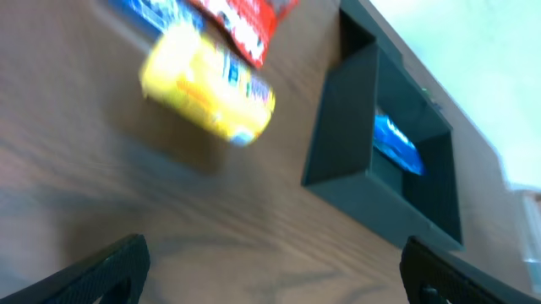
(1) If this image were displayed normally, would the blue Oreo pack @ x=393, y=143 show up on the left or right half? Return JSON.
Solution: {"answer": "right"}
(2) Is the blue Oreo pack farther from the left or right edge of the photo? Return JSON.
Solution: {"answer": "left"}
